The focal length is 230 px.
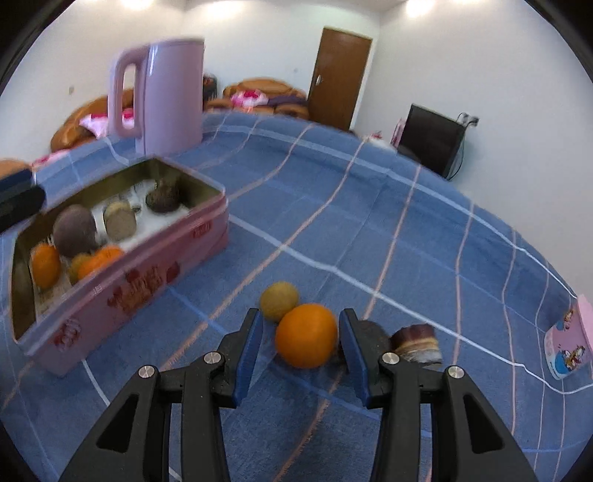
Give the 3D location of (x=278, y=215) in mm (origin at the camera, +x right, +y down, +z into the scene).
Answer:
(-21, -41, 231)

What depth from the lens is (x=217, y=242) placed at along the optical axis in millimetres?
175

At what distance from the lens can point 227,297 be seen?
0.499 feet

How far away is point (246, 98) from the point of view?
2.609 metres

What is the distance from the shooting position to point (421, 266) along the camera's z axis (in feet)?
0.703

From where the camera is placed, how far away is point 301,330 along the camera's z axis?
117mm

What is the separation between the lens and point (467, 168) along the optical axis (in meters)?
1.096

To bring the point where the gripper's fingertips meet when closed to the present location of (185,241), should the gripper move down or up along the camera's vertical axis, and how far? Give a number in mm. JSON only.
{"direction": "up", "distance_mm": 46}

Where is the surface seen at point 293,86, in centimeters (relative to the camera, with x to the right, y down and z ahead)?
(-8.6, -292.1, 317.0)

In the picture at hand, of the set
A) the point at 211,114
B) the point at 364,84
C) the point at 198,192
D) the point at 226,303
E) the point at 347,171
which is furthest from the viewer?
the point at 364,84

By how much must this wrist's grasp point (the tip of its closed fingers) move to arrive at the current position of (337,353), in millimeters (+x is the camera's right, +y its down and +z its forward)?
(23, 25, 4)

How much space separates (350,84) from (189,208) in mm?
4302

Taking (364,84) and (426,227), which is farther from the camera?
(364,84)

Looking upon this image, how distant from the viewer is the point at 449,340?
0.152m

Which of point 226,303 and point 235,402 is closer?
point 235,402

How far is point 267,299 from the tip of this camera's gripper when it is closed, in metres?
0.025

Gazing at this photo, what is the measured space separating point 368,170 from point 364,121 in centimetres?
364.7

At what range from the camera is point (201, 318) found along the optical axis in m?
0.136

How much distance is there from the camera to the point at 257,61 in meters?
2.783

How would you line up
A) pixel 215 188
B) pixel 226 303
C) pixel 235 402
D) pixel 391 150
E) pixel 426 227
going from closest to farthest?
pixel 235 402
pixel 226 303
pixel 215 188
pixel 426 227
pixel 391 150

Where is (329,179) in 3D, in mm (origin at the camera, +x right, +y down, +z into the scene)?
(40, -99, 285)

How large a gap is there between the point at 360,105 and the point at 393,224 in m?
4.254

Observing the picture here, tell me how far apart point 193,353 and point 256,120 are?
1.205 ft

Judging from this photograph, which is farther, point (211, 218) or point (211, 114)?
point (211, 114)

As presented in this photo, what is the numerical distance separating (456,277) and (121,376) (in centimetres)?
31.5

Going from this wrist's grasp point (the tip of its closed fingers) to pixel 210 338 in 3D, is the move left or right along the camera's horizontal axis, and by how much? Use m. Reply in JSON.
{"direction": "left", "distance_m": 0.056}
